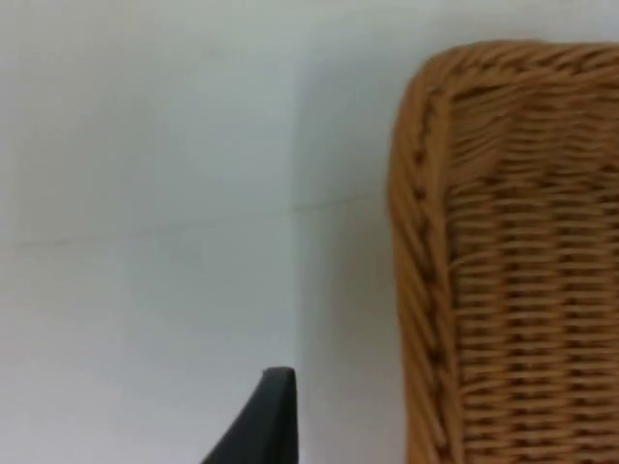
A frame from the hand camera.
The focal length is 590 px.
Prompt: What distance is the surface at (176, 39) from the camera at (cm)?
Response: 23.4 cm

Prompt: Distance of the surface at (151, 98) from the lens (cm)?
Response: 22.8 cm

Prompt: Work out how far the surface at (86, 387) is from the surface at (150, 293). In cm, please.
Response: 3.8 cm

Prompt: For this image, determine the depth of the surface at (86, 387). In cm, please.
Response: 20.4 cm

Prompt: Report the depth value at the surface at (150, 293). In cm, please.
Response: 21.4 cm

